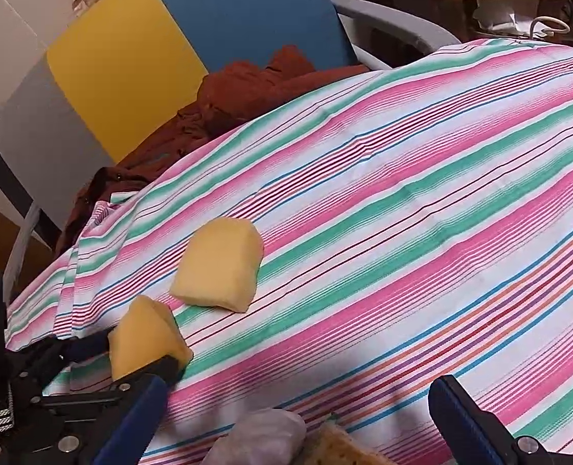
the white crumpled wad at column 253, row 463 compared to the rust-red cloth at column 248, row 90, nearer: The white crumpled wad.
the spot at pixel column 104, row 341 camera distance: 230 mm.
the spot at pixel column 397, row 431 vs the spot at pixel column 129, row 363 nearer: The spot at pixel column 397, row 431.
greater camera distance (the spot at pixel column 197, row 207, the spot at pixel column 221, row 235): The spot at pixel column 197, row 207.
